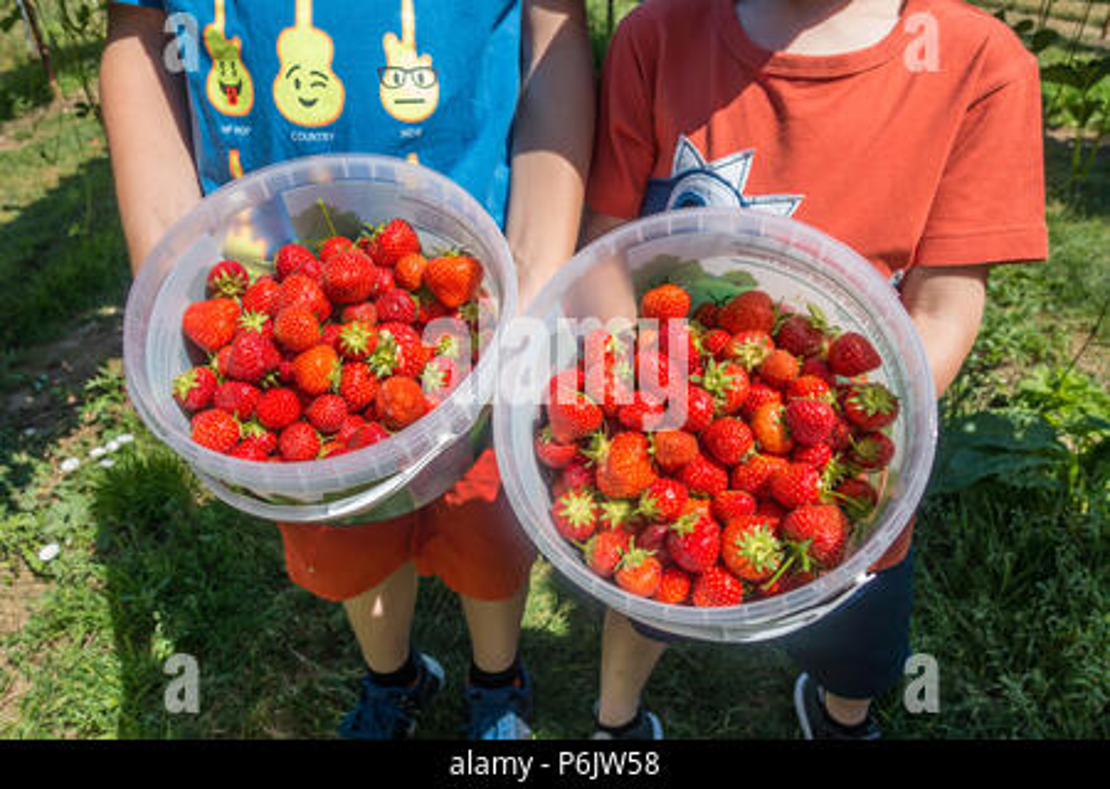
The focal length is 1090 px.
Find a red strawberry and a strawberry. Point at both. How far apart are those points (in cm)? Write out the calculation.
Red strawberry: at (820, 531), depth ≈ 61.5 cm
Strawberry: at (751, 548), depth ≈ 61.8 cm
Difference in the image plane ≈ 4.0 cm
Depth difference = 61.8 − 61.5 = 0.3 cm
Straight-line distance = √(difference in the image plane² + depth difference²) = √(4.0² + 0.3²) = 4.0 cm
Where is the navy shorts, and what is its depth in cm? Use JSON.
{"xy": [849, 637], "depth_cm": 77.1}
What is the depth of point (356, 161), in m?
0.685
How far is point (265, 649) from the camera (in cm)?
99.1
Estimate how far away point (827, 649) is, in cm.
78.9
